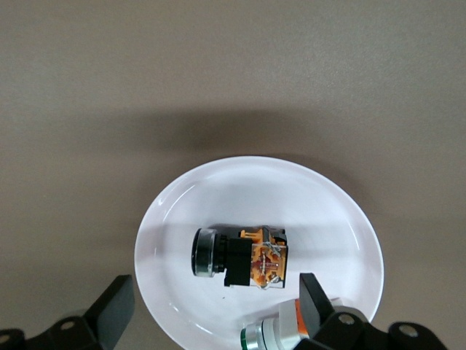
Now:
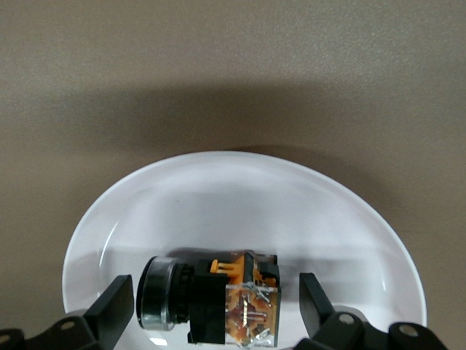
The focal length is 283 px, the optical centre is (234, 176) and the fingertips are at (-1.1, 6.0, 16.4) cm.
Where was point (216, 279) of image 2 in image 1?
[245, 241]
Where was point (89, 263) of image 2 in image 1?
[153, 234]
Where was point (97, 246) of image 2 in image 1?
[160, 222]
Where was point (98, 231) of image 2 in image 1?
[161, 211]
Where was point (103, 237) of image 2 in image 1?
[164, 215]
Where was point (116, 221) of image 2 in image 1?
[173, 204]
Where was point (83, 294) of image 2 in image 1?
[148, 255]
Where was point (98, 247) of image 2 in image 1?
[160, 223]
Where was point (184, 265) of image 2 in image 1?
[221, 234]
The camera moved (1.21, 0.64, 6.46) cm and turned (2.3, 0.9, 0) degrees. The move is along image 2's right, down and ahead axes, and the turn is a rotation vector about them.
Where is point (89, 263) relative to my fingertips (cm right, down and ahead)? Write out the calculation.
In image 1: (153, 234)
Lens distortion: small
With the camera's turn undone = (153, 234) rotated by (-2.3, -0.9, 0) degrees = (147, 246)
Disparity in x = 147 - 89 = 58 px
Pixels from centre = 147 - 234 = -87 px
Depth = (focal length * move right - pixels from centre * move ahead) / disparity = (283 * 1.21 - (-87) * 6.46) / 58 = (342.43 - (-562.02)) / 58 = 904.45 / 58 = 15.6 cm
Right of the camera = (x - centre x) * depth / focal length = (89 - 234) * 15.6 / 283 = -8.0 cm
Down from the camera = (y - centre y) * depth / focal length = (263 - 176) * 15.6 / 283 = 4.8 cm
From the fingertips = (right, down, depth) - fingertips = (-8.0, 4.8, 15.6) - (-1.1, 6.0, 16.4) = (-6.9, -1.2, -0.8) cm
Between the fingers? no
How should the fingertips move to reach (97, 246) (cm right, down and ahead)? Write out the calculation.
In image 1: (160, 222)
Lens distortion: small
With the camera's turn undone = (160, 222) rotated by (-2.3, -0.9, 0) degrees = (155, 234)
Disparity in x = 155 - 97 = 58 px
Pixels from centre = 155 - 234 = -79 px
Depth = (focal length * move right - pixels from centre * move ahead) / disparity = (283 * 1.21 - (-79) * 6.46) / 58 = (342.43 - (-510.34)) / 58 = 852.77 / 58 = 14.7 cm
Right of the camera = (x - centre x) * depth / focal length = (97 - 234) * 14.7 / 283 = -7.1 cm
Down from the camera = (y - centre y) * depth / focal length = (246 - 176) * 14.7 / 283 = 3.6 cm
From the fingertips = (right, down, depth) - fingertips = (-7.1, 3.6, 14.7) - (-1.1, 6.0, 16.4) = (-6.0, -2.4, -1.7) cm
Between the fingers? no
